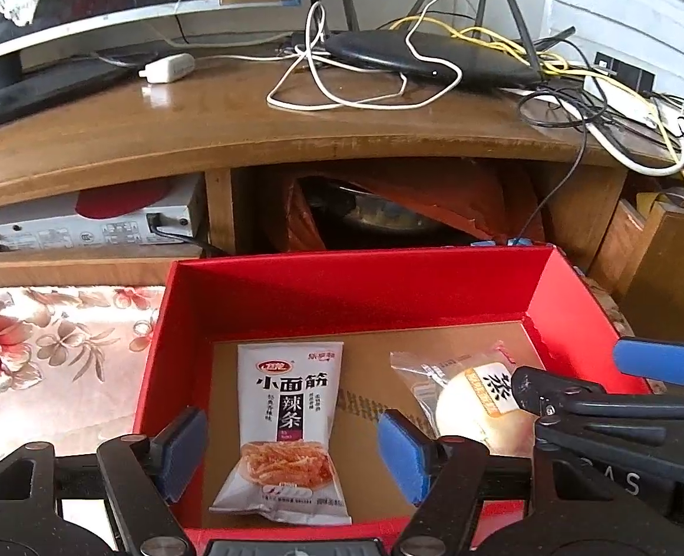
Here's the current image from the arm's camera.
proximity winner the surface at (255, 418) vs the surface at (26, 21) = surface at (255, 418)
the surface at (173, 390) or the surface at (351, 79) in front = surface at (173, 390)
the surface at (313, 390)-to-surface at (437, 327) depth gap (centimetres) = 7
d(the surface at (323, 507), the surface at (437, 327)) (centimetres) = 17
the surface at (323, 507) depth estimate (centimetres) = 20
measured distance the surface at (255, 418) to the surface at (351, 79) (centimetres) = 34
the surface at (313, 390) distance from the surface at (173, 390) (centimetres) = 8
